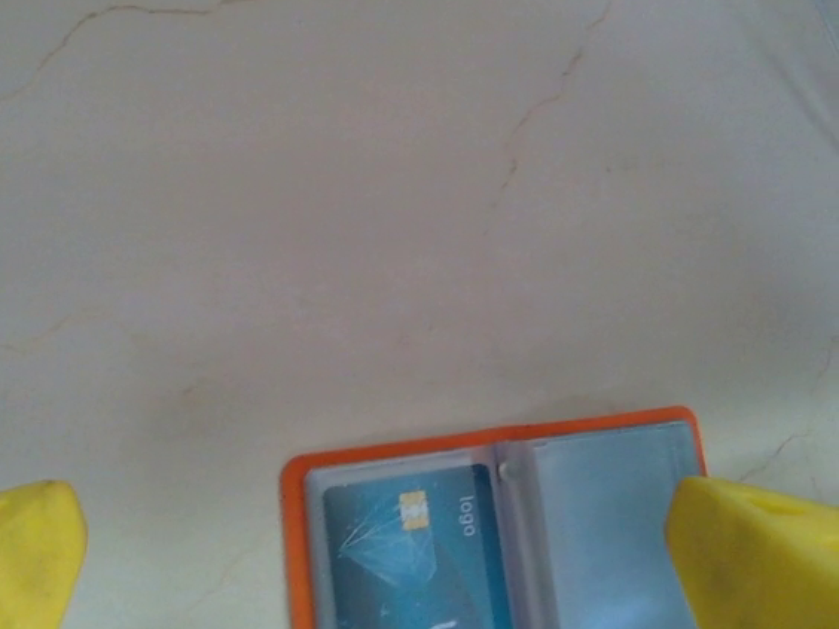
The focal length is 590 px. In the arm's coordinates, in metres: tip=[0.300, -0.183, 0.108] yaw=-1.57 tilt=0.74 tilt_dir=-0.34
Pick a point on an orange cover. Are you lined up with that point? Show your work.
Orange cover: at (301, 464)
Spot straight below the gripper: (285, 476)
Error right in the image: about 0.005 m
Error up in the image: about 0.004 m
Image right, in the arm's axes = (cos(yaw), sin(yaw)) = (cos(-1.57), sin(-1.57)) = (0.001, -1.000)
Image up, in the arm's axes = (-sin(yaw), cos(yaw)) = (1.000, 0.001)
Move = error right * image right + error up * image up = 0.005 * (0.001, -1.000) + 0.004 * (1.000, 0.001) = (0.004, -0.005) m
Goal = tip + move = (0.300, -0.183) + (0.004, -0.005) = (0.304, -0.188) m
Length of the move = sqrt(0.004^2 + (-0.005)^2) = 0.006 m
Lined up (within 0.02 m)? 0.006 < 0.02, so yes
